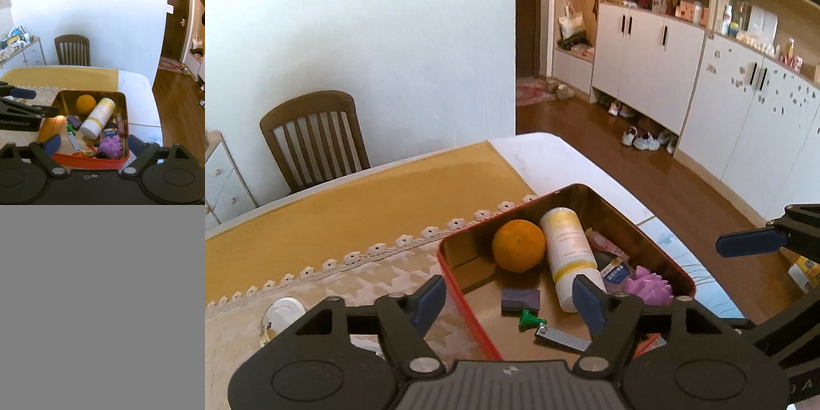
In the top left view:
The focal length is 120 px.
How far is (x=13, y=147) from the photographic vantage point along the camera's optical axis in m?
0.066

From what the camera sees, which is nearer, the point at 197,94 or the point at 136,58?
the point at 136,58

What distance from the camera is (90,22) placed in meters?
0.946

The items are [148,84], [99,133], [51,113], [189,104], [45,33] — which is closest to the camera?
[51,113]

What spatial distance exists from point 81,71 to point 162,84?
5.384 feet

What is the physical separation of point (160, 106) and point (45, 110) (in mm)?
1475

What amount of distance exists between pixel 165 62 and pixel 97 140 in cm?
263.8

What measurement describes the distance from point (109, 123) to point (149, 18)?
1.056 meters

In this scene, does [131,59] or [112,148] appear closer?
[112,148]

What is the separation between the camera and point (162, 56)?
7.977 ft

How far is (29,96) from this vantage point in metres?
0.199

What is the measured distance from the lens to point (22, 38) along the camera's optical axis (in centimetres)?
92.7

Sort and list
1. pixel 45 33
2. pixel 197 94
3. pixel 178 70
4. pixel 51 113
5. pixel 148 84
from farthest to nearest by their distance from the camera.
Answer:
pixel 178 70 → pixel 197 94 → pixel 45 33 → pixel 148 84 → pixel 51 113

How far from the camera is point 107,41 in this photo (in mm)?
1064

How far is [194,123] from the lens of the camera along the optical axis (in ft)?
3.896

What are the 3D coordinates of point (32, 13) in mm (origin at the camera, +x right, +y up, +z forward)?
(-720, 961, 862)

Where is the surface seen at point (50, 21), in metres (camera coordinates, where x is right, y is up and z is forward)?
(-0.508, 0.829, 0.943)

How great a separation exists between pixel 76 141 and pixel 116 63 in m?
1.080

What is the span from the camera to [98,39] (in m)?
1.060

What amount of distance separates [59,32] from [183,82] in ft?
6.865

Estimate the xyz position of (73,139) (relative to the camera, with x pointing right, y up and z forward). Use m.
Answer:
(-0.066, -0.084, 0.264)

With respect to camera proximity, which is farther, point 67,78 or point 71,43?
point 71,43

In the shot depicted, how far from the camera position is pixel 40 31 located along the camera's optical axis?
1.015m
